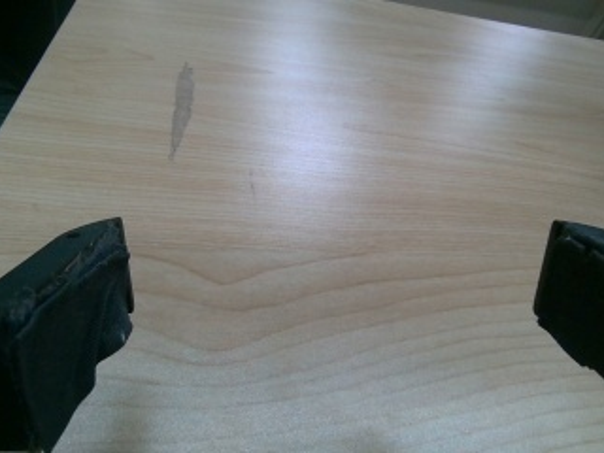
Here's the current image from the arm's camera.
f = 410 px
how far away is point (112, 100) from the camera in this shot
20.2 cm

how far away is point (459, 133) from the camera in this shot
25.5 cm

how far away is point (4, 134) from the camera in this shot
16.9 cm

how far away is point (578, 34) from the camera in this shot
165.0 cm

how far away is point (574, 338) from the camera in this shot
8.3 cm

